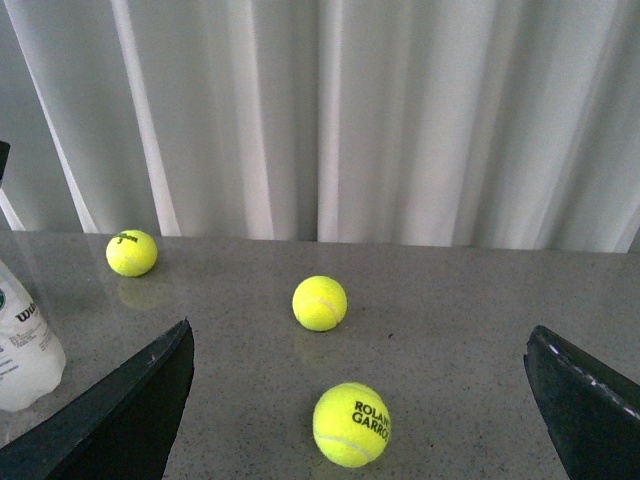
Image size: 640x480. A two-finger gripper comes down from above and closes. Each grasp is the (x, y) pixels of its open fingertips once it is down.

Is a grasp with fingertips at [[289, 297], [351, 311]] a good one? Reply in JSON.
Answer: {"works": true}

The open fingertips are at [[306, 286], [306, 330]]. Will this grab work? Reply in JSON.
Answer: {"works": true}

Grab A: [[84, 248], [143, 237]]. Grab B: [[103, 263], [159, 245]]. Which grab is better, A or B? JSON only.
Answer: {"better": "B", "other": "misses"}

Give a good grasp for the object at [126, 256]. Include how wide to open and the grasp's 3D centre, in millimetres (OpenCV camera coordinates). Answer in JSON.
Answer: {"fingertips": [[101, 263], [162, 244]], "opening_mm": 89, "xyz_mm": [-282, 14, 596]}

